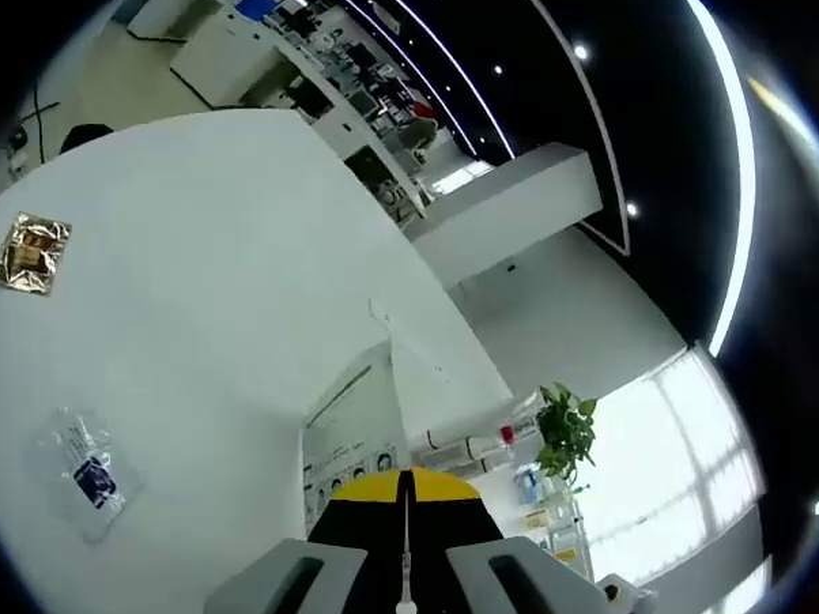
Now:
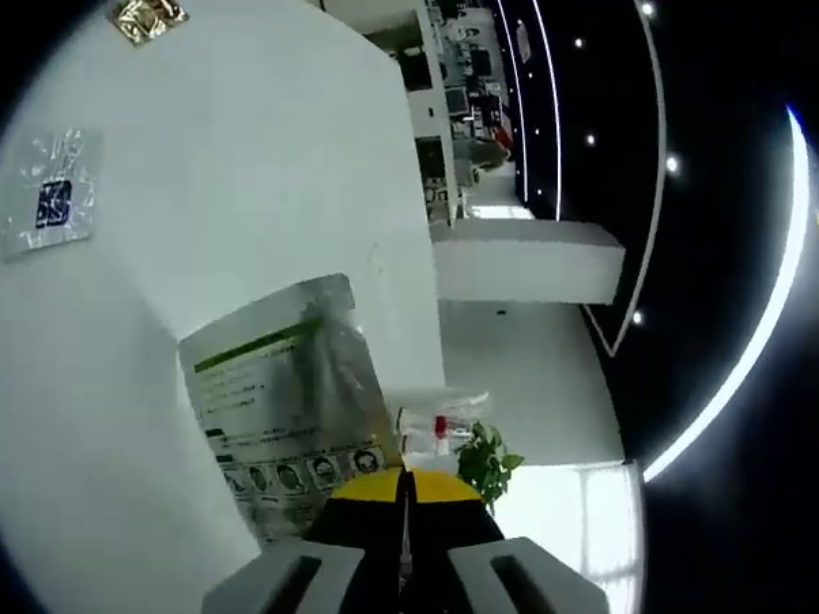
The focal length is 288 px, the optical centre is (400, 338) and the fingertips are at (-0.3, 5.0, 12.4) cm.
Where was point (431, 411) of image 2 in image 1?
[497, 428]
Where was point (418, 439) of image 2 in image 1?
[494, 457]
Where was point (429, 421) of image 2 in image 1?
[497, 438]
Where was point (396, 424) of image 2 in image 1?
[467, 453]
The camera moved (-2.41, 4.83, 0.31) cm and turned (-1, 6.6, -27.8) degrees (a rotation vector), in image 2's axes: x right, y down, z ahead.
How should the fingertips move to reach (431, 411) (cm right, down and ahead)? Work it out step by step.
In image 1: (497, 428)
Lens distortion: too large to triangulate
Depth by eye: about 32.3 cm
Right of the camera: about 3.7 cm
Down from the camera: about 8.5 cm
Offset = (right, down, depth) - fingertips = (3.7, 8.5, 32.3) - (-0.3, 5.0, 12.4) = (4.0, 3.5, 19.9) cm
Would the fingertips close on that exact spot? no
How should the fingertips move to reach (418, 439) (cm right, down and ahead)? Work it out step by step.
In image 1: (494, 457)
Lens distortion: too large to triangulate
Depth by eye: about 34.4 cm
Right of the camera: about 2.3 cm
Down from the camera: about 12.6 cm
Offset = (right, down, depth) - fingertips = (2.3, 12.6, 34.4) - (-0.3, 5.0, 12.4) = (2.6, 7.6, 22.0) cm
Would the fingertips close on that exact spot? no
